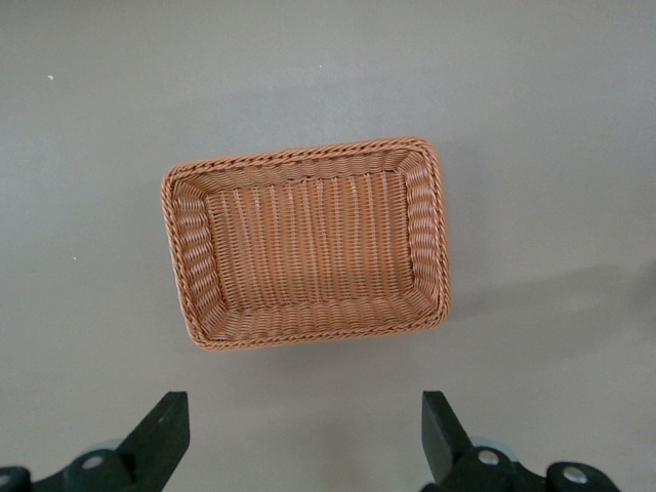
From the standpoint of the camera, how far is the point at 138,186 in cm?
54.4

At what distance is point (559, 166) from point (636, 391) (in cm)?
35.8

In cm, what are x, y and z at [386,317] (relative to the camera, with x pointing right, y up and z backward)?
(7.4, -8.9, -52.8)

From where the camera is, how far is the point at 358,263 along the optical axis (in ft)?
1.83

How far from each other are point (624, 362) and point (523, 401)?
15.8 cm

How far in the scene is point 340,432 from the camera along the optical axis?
598mm

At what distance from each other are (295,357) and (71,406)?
0.35 m

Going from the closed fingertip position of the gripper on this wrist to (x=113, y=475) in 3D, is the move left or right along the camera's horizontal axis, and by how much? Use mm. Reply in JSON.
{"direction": "left", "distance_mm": 44}

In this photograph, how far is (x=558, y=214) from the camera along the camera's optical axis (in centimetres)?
54.7

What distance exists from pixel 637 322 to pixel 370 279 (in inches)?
15.47

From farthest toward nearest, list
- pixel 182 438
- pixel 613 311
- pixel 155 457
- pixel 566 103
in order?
pixel 613 311 → pixel 566 103 → pixel 182 438 → pixel 155 457

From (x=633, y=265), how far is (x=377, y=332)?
0.38 m

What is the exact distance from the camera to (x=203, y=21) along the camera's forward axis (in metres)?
0.51

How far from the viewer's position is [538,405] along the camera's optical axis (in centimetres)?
59.1

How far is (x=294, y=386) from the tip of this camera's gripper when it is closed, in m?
0.45

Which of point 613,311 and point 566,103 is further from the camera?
point 613,311

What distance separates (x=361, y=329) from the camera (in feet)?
1.68

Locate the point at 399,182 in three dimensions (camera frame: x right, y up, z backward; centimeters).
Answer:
(9.2, 9.1, -53.9)

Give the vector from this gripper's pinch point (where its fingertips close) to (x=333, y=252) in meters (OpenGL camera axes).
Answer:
(0.014, 0.059, -0.390)

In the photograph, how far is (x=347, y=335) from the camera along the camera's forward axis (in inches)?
20.24

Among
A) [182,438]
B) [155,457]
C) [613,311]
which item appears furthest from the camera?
[613,311]

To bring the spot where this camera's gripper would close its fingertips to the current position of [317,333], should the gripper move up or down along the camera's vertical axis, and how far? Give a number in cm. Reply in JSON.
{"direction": "down", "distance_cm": 4.5}

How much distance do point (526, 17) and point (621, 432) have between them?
612mm

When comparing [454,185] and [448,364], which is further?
[448,364]

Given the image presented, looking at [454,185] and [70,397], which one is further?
[70,397]

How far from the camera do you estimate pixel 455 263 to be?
0.56m

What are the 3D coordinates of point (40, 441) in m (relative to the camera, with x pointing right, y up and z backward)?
(-0.446, -0.293, -0.605)
